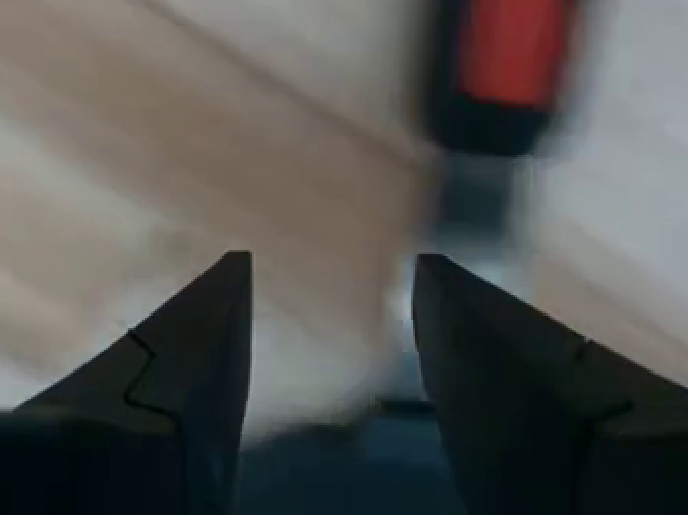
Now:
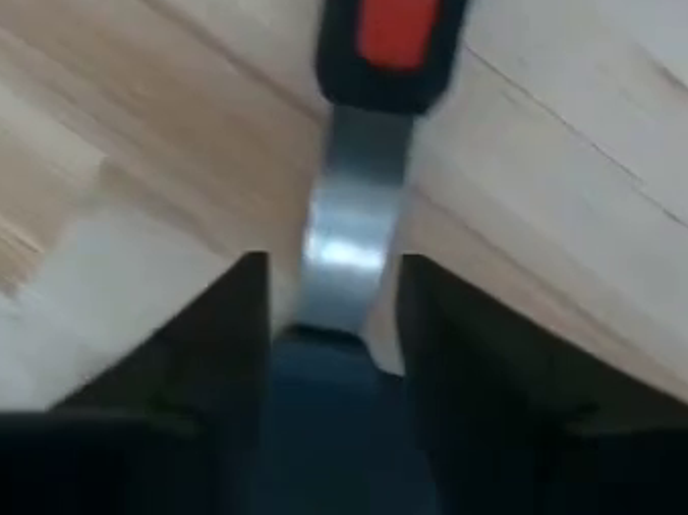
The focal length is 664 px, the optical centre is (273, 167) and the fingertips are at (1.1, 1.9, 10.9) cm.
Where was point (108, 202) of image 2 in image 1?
[157, 272]
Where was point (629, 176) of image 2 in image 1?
out of view
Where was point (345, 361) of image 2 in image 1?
[425, 435]
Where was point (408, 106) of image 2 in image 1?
[521, 148]
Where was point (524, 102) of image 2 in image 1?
[638, 131]
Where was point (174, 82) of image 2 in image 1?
[233, 131]
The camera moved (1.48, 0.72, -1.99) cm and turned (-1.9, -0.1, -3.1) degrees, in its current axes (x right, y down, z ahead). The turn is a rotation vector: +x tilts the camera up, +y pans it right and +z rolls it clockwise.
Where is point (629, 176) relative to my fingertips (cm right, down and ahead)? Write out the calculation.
Same point in image 1: out of view, so can't triangulate
Depth ≈ 14.7 cm
Right of the camera = (x − centre x) × depth / focal length = (629 − 273) × 14.7 / 664 = 7.9 cm
Down from the camera = (y − centre y) × depth / focal length = (176 − 167) × 14.7 / 664 = 0.2 cm
From the fingertips = (right, down, depth) − fingertips = (7.9, 0.2, 14.7) − (1.1, 1.9, 10.9) = (6.8, -1.7, 3.8) cm
Would the fingertips close on that exact spot? no
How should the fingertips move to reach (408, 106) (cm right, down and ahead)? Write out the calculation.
Same point in image 1: (521, 148)
Lens distortion: small
Without the rotation = (521, 148) rotated by (1.9, 0.1, 3.1) degrees = (524, 139)
Parallax in x = 524 − 408 = 116 px
Pixels from centre = 524 − 273 = 251 px
Depth = (focal length × move right − pixels from centre × move ahead) / parallax = (664 × 1.48 − 251 × (-1.99)) / 116 = (982.72 − (-499.49)) / 116 = 1482.21 / 116 = 12.8 cm
Right of the camera = (x − centre x) × depth / focal length = (408 − 273) × 12.8 / 664 = 2.6 cm
Down from the camera = (y − centre y) × depth / focal length = (106 − 167) × 12.8 / 664 = -1.2 cm
From the fingertips = (right, down, depth) − fingertips = (2.6, -1.2, 12.8) − (1.1, 1.9, 10.9) = (1.5, -3.1, 1.9) cm
Would the fingertips close on that exact spot? no
